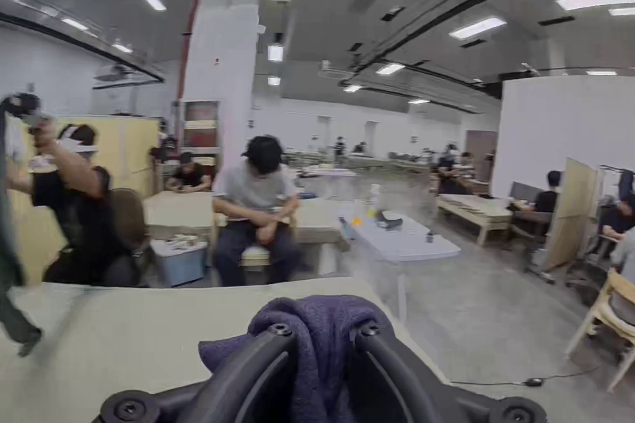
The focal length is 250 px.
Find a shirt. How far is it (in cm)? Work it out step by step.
Pixel: (237, 185)
Edge pixels: (216, 178), (295, 191)
Apparent span = √((295 − 216)² + (191 − 178)²) = 80 px
Real span ≈ 52.2 cm
Depth = focal length × real span / apparent span = 250 × 52.2 / 80 = 163.1 cm
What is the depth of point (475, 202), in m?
3.661
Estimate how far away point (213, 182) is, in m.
3.196
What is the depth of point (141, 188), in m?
2.597
